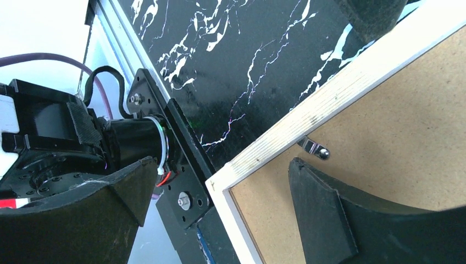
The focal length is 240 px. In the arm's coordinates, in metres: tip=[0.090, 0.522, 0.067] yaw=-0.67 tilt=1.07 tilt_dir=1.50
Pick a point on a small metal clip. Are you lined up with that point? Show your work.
Small metal clip: pixel (314, 148)
Spot straight below the gripper: (248, 157)
Gap right in the picture ~ 0.044 m
Gap up in the picture ~ 0.008 m
Picture right, in the arm's axes = (cos(yaw), sin(yaw)) = (cos(-0.67), sin(-0.67)) = (0.784, -0.621)
Picture up, in the arm's axes = (-sin(yaw), cos(yaw)) = (0.621, 0.784)
Move = gap right * picture right + gap up * picture up = 0.044 * (0.784, -0.621) + 0.008 * (0.621, 0.784) = (0.039, -0.021) m
New position = tip + move = (0.090, 0.522) + (0.039, -0.021) = (0.129, 0.501) m
Distance to move = sqrt(0.039**2 + (-0.021)**2) = 0.044 m
Lined up (within 0.02 m)? 0.044 >= 0.02, so no
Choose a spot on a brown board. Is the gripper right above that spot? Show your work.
Brown board: pixel (393, 138)
Spot straight below the gripper: (248, 157)
Gap right in the picture ~ 0.085 m
Gap up in the picture ~ 0.017 m
Picture right, in the arm's axes = (cos(yaw), sin(yaw)) = (cos(-0.67), sin(-0.67)) = (0.784, -0.621)
Picture up, in the arm's axes = (-sin(yaw), cos(yaw)) = (0.621, 0.784)
Move = gap right * picture right + gap up * picture up = 0.085 * (0.784, -0.621) + 0.017 * (0.621, 0.784) = (0.077, -0.039) m
New position = tip + move = (0.090, 0.522) + (0.077, -0.039) = (0.167, 0.483) m
Distance to move = sqrt(0.077**2 + (-0.039)**2) = 0.086 m
Lined up (within 0.02 m)? 0.086 >= 0.02, so no
